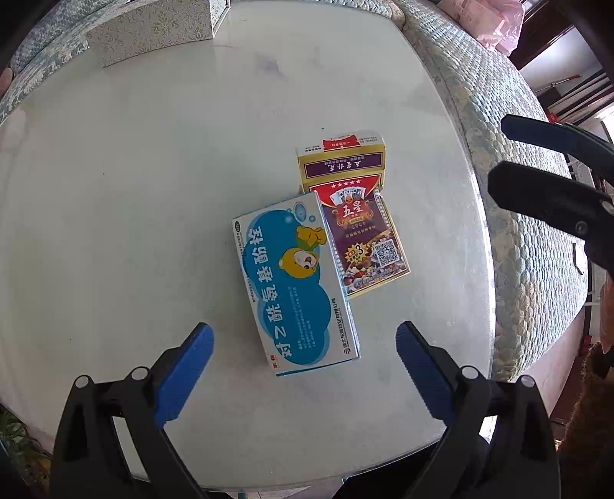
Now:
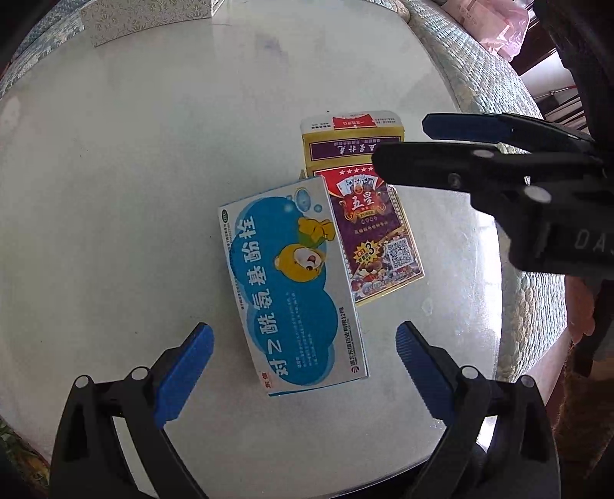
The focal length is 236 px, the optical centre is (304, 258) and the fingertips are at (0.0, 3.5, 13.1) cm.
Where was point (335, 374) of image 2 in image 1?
[330, 355]
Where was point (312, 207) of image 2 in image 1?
[307, 218]
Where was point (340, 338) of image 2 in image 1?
[334, 324]
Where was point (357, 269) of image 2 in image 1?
[348, 267]
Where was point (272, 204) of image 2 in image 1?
[275, 216]
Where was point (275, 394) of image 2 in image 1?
[281, 373]
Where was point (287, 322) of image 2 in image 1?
[290, 311]
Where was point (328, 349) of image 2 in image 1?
[324, 334]
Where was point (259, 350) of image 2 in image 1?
[268, 335]
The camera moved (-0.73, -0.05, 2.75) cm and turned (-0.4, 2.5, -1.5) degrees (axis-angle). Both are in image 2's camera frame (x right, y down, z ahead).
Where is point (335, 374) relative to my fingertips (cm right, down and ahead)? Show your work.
Same point in image 1: (330, 355)
Lens distortion: too large to triangulate
Estimated depth ≈ 11.2 cm
Right of the camera ≈ 1.6 cm
Down from the camera ≈ 6.1 cm
Offset = (right, down, depth) − fingertips = (1.6, 6.1, 11.2) − (0.0, 3.5, 13.1) = (1.6, 2.6, -1.9) cm
If I closed now, would that point be between the fingertips? no
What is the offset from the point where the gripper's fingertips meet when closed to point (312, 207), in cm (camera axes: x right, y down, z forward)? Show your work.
Same point in image 1: (307, 218)
Lens distortion: small
With the camera's turn undone = (307, 218) rotated by (0.4, -2.5, 1.5) degrees = (298, 216)
Shift in x = 298 − 312 = -14 px
Pixels from centre = 298 − 304 = -6 px
Depth = (focal length × move right − pixels from centre × move ahead) ÷ shift = (236 × (-0.73) − (-6) × 2.75) ÷ (-14) = (-172.28 − (-16.5)) ÷ (-14) = -155.78 ÷ (-14) = 11.1 cm
Right of the camera = (x − centre x) × depth ÷ focal length = (312 − 304) × 11.1 ÷ 236 = 0.4 cm
Down from the camera = (y − centre y) × depth ÷ focal length = (207 − 258) × 11.1 ÷ 236 = -2.4 cm
Offset = (right, down, depth) − fingertips = (0.4, -2.4, 11.1) − (0.0, 3.5, 13.1) = (0.4, -5.9, -2.0) cm
If I closed now, would that point be between the fingertips? no
